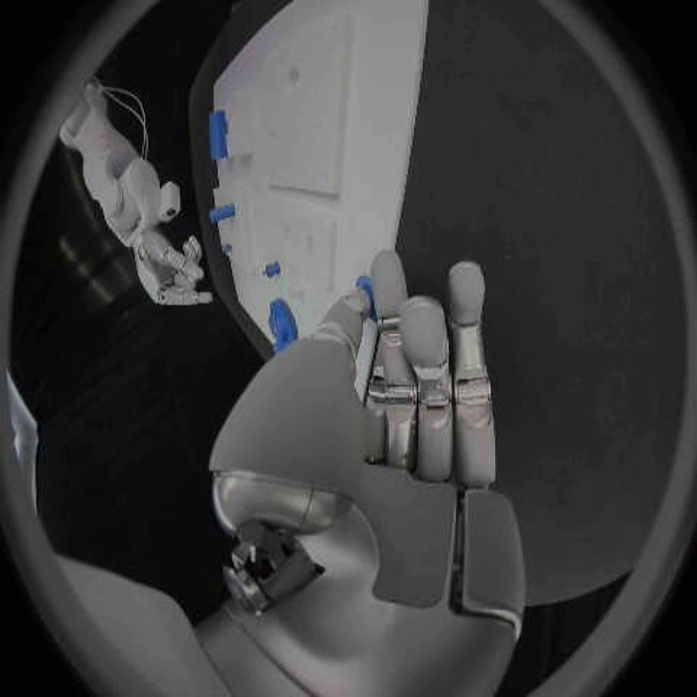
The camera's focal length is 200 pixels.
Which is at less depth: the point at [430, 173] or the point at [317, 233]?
The point at [430, 173]
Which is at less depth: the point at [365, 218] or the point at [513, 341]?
The point at [513, 341]
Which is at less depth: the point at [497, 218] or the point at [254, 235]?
The point at [497, 218]
